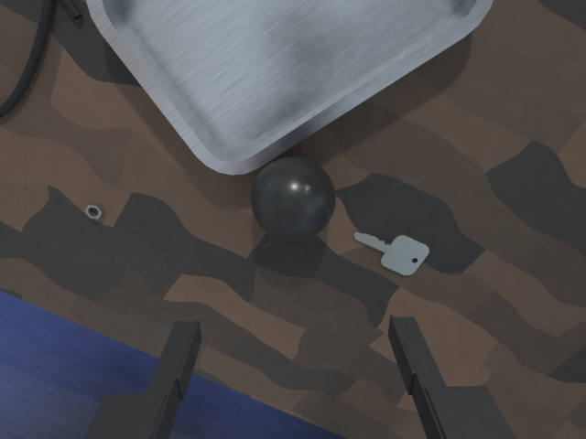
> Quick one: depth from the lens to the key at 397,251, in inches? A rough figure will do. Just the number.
10
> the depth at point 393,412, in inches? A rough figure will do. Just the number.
13
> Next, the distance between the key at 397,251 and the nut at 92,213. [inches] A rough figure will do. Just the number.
8
